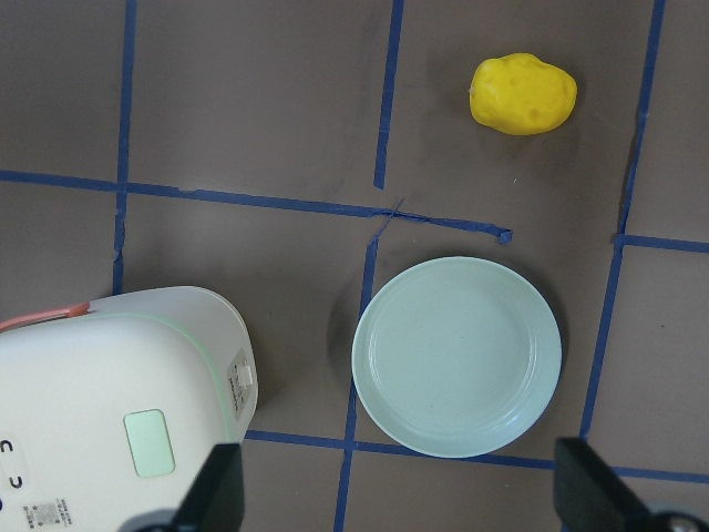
the spot at pixel (491, 83) vs the spot at pixel (334, 505) nearer camera	spot at pixel (491, 83)
shallower of the spot at pixel (238, 502) and the spot at pixel (1, 206)	spot at pixel (238, 502)
the spot at pixel (694, 472) depth from viewpoint (inches)	21
depth of the spot at pixel (297, 243) (inches)	20
point-to-point distance the spot at pixel (1, 206)–the spot at pixel (694, 472) (inches)	30
the spot at pixel (476, 190) depth from viewpoint (inches)	19
straight-line distance the spot at pixel (334, 505) to the spot at pixel (491, 83) (inches)	17
